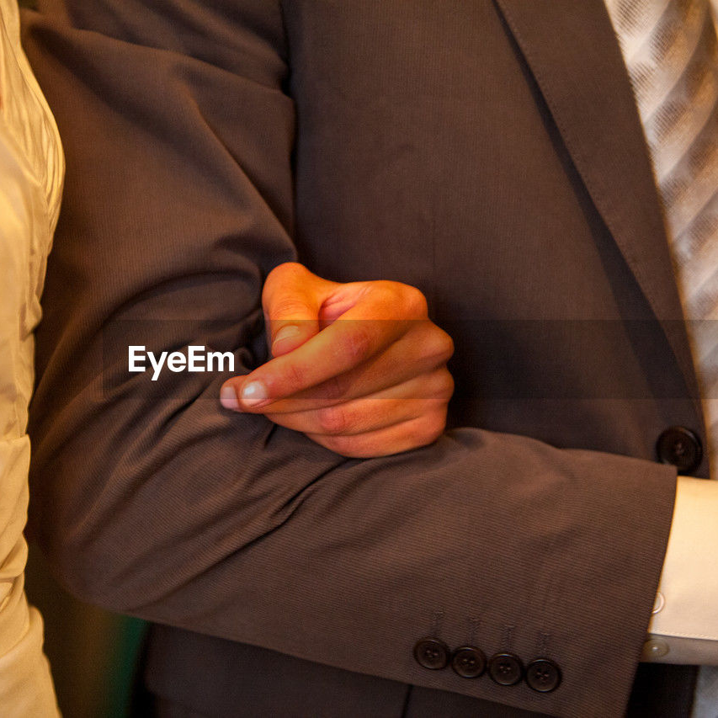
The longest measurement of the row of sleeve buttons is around 2.7 inches.
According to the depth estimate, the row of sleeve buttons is 15.1 inches from the camera.
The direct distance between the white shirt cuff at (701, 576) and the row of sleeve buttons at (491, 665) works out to 4.1 inches.
